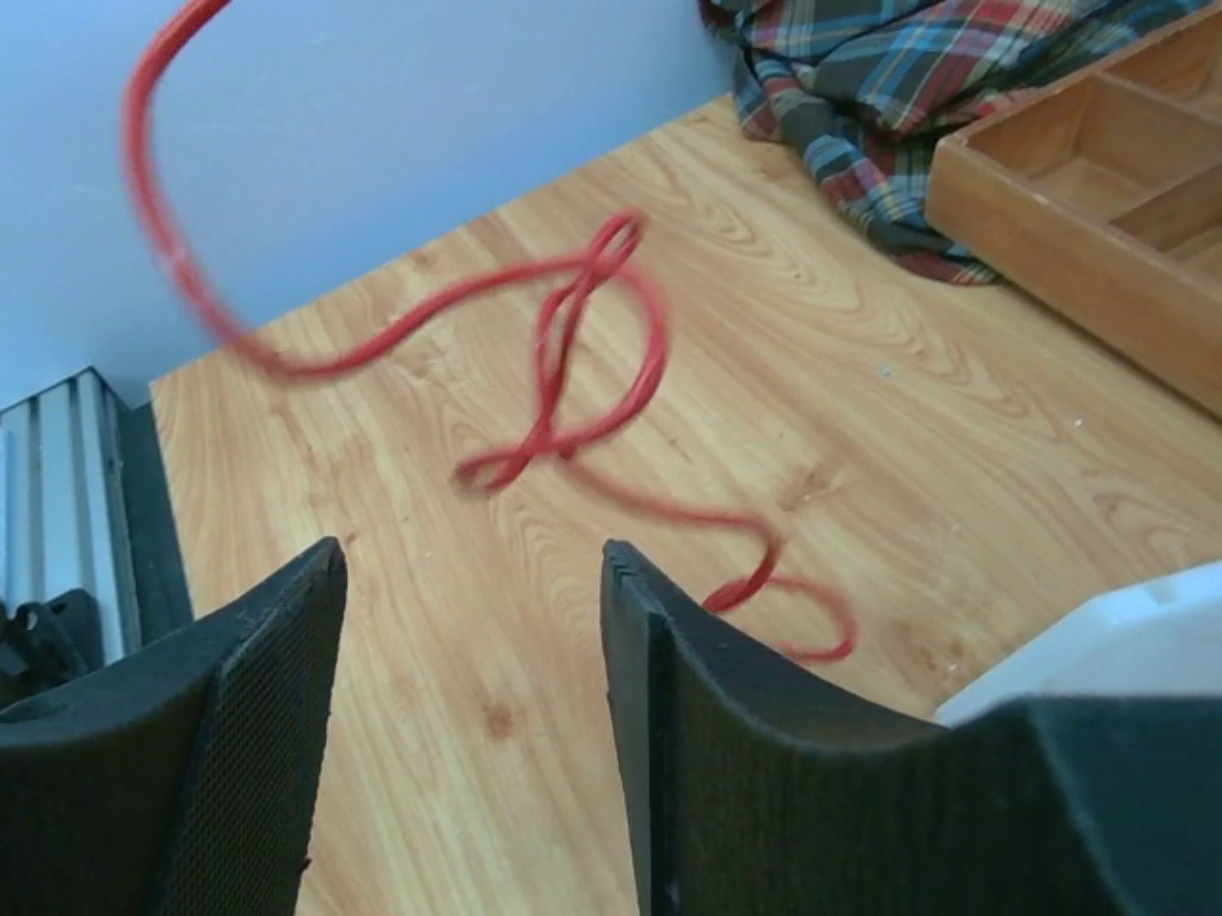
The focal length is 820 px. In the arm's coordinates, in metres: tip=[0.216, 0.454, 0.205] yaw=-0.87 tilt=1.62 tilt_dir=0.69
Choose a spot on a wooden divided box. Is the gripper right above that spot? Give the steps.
Wooden divided box: pixel (1142, 229)
Spot straight below the gripper: (625, 875)
Gap right in the picture ≈ 0.259 m
Gap up in the picture ≈ 0.231 m
Picture right, in the arm's axes = (cos(yaw), sin(yaw)) = (cos(-0.87), sin(-0.87)) = (0.645, -0.764)
Picture up, in the arm's axes = (-sin(yaw), cos(yaw)) = (0.764, 0.645)
Move = gap right * picture right + gap up * picture up = 0.259 * (0.645, -0.764) + 0.231 * (0.764, 0.645) = (0.344, -0.049) m
Goal = tip + move = (0.216, 0.454) + (0.344, -0.049) = (0.560, 0.405) m
Length of the move = sqrt(0.344^2 + (-0.049)^2) = 0.347 m
Lined up (within 0.02 m)? 0.347 >= 0.02, so no
